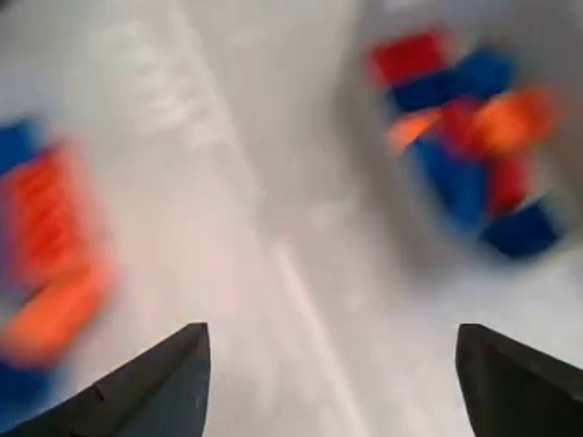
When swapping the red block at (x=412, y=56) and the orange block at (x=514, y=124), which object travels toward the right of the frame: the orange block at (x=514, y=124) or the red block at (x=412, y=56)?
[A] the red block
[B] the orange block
[A] the red block
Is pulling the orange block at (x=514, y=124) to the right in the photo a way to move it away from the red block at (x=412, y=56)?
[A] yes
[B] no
[A] yes
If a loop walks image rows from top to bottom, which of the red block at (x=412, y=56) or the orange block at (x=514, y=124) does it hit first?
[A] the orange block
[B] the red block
[B] the red block
